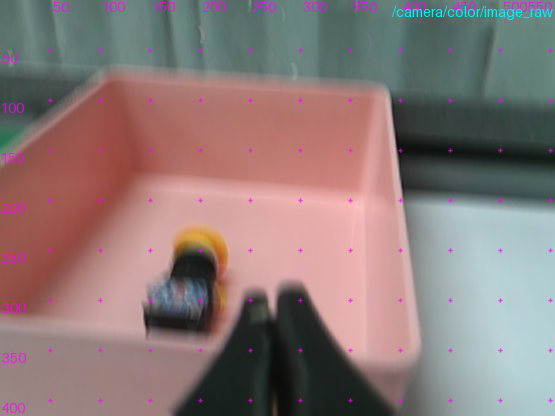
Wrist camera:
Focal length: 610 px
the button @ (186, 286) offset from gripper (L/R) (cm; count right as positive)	-5.2
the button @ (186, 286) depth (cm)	35.5
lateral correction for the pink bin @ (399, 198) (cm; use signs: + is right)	6.7
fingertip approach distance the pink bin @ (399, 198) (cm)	20.2
